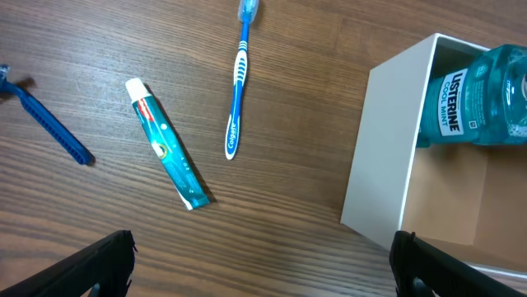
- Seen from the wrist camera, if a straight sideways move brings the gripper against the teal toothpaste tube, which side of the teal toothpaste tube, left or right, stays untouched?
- left
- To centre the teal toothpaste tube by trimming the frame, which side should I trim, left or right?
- right
